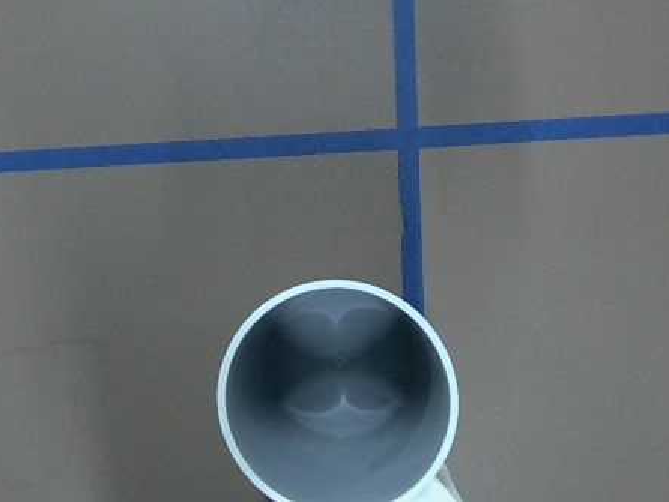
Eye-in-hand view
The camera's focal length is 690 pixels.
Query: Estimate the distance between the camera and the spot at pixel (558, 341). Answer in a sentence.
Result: Its depth is about 0.335 meters.
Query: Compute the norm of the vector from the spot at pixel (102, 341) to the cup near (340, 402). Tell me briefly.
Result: Estimated: 0.121 meters.
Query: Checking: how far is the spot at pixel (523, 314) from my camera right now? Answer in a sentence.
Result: The depth is 0.336 meters.
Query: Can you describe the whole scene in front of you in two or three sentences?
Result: I am looking down into a pale, empty-looking cup near the bottom of the view. It sits on a plain grey-brown surface marked with strips of blue tape. The strips cross above the cup, and one of them runs down to its rim.
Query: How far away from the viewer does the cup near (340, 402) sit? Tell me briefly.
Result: 0.333 meters, roughly.
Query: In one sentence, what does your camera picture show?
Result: It shows a pale cup seen from above on a grey-brown surface with crossing strips of blue tape.
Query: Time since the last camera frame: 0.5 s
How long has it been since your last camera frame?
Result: It has been 0.5 s since my last camera frame.
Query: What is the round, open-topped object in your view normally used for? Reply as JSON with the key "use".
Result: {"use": "holding drinks"}
